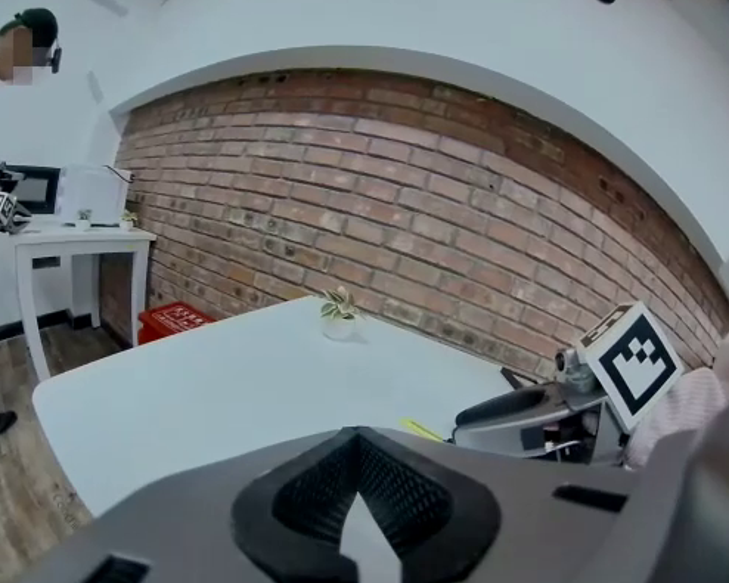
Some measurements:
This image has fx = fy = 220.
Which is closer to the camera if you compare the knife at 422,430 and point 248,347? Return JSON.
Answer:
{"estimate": "knife at 422,430"}
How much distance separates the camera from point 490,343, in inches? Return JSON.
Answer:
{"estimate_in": 21.9}
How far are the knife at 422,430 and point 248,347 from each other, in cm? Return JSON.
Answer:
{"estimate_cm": 23.5}
